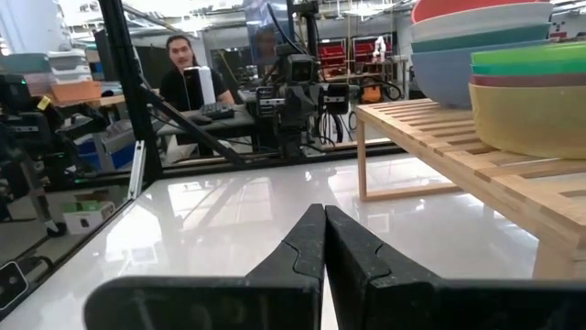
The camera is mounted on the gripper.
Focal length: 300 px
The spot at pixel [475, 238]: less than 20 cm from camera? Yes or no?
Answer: no
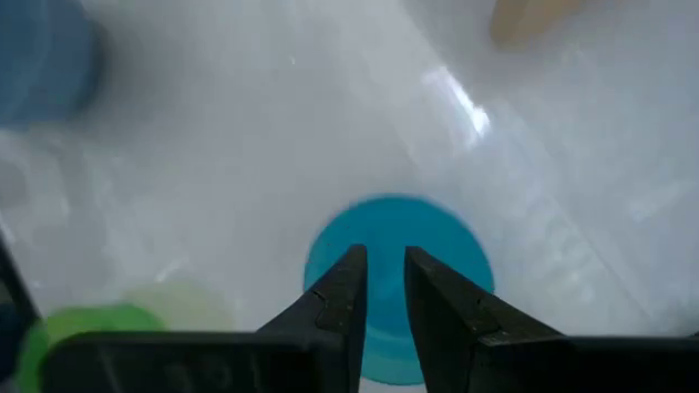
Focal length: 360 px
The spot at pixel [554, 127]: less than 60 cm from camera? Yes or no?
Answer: yes
